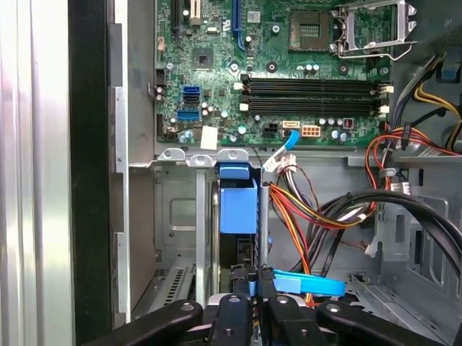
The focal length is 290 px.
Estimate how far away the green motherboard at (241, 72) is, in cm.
30.0
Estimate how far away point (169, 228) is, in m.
0.316
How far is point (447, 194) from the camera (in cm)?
21.9
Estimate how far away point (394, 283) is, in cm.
28.9
